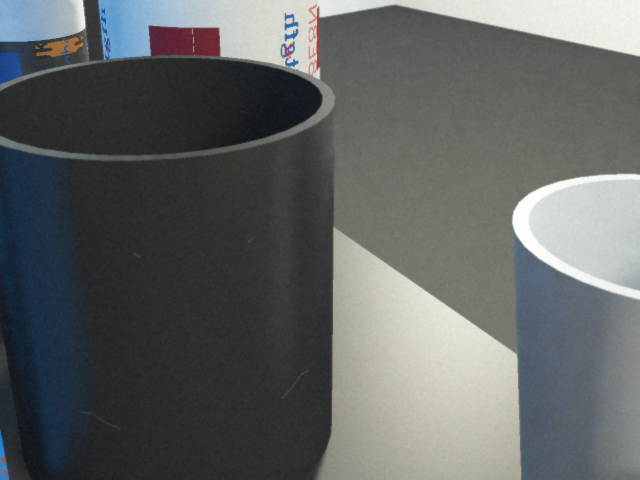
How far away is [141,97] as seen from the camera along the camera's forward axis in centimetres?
26.5

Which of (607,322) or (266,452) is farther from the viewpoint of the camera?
(266,452)

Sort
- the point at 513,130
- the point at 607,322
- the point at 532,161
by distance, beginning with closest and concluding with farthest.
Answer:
the point at 607,322, the point at 532,161, the point at 513,130

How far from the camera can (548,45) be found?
3320mm

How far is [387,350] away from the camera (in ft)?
0.988

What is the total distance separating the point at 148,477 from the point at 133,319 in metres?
0.043

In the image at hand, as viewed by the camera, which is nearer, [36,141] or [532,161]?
[36,141]

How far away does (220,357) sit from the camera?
0.209 meters

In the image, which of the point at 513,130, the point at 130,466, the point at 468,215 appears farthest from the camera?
the point at 513,130

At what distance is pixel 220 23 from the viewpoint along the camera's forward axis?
28.7 cm

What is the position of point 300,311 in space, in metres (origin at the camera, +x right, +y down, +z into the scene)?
(-0.005, 0.017, 0.221)

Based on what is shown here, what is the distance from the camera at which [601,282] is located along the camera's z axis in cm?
16.7

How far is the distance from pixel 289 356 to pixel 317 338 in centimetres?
1.2

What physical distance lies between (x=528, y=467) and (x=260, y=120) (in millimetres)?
120

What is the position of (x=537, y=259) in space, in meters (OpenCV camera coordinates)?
(0.042, 0.004, 0.177)

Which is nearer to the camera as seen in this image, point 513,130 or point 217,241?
point 217,241

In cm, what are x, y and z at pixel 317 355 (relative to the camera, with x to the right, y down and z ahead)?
(-0.1, 2.9, 23.4)

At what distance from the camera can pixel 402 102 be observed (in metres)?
2.673

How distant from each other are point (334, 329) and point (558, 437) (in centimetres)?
13.2

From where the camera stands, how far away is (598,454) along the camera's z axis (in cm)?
18.3

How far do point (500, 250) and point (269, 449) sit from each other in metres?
1.592

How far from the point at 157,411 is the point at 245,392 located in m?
0.021

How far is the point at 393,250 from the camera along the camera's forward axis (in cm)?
177.8
